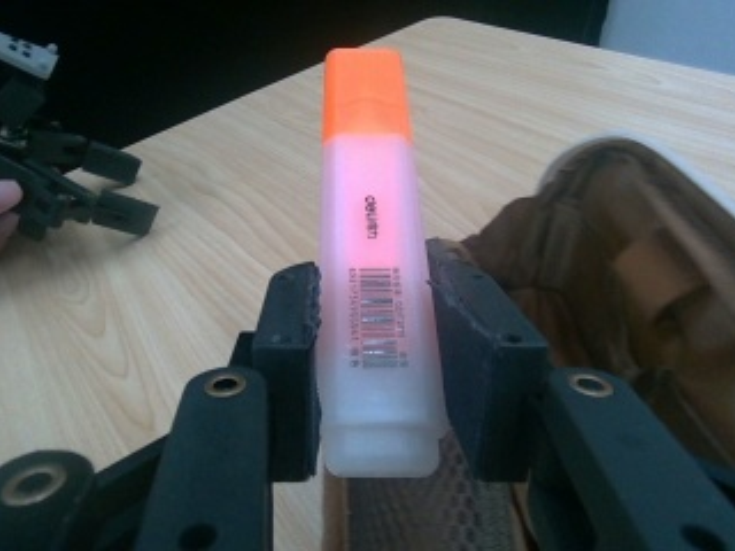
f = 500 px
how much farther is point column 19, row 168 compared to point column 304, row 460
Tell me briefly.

Roughly 8 inches farther from the camera.

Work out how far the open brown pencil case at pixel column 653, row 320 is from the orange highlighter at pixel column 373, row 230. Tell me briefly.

It comes to 5 inches.

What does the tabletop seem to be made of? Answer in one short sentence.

It seems to be made of pale wood or a wood-look laminate.

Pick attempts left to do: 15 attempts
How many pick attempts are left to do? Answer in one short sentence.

There are 15 attempts left to do.

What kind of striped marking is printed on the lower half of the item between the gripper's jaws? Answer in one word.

Barcode

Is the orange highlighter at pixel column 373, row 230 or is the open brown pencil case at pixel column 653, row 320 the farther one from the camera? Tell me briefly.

Probably the open brown pencil case.

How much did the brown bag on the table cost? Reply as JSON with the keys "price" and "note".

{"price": null, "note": "The photo doesn't show what it cost."}

